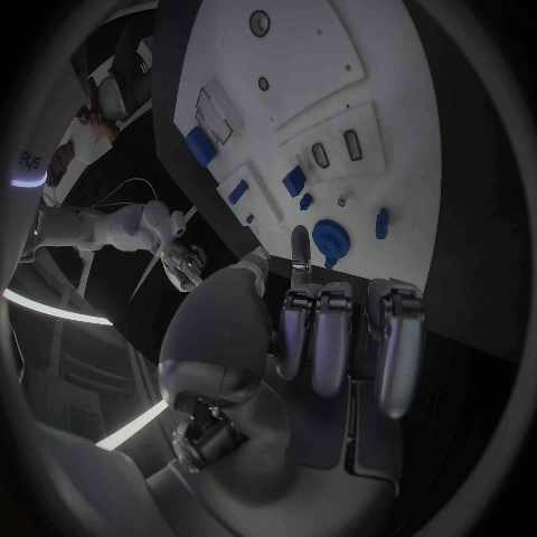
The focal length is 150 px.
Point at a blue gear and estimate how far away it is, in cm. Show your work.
Position in the image: (332, 241)
Edge pixels: (323, 221), (339, 257)
Apparent size = √((339 - 323)² + (257 - 221)²) = 39 px
Real size ≈ 5.4 cm
Distance from the camera = focal length × real size / apparent size = 150 × 5.4 / 39 = 20.8 cm
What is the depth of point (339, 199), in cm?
15.8
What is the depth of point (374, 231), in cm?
16.9
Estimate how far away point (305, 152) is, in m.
0.15
